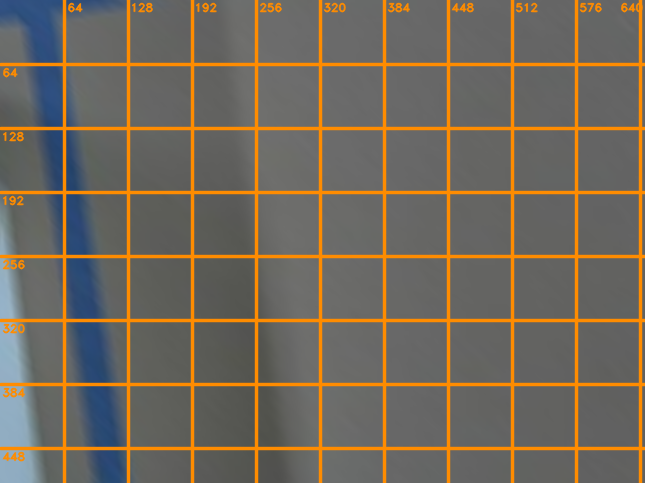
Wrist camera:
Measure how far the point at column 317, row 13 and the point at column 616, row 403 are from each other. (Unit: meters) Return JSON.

{"answer_m": 0.156}

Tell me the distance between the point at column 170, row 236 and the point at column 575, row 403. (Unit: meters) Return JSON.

{"answer_m": 0.138}

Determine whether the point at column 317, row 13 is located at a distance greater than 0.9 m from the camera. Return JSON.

{"answer": false}

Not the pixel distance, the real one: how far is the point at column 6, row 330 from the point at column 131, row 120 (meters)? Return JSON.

{"answer_m": 0.073}

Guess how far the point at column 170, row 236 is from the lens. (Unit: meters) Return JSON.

{"answer_m": 0.363}

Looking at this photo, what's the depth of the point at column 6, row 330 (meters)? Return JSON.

{"answer_m": 0.344}

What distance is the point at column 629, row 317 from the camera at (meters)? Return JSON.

{"answer_m": 0.363}

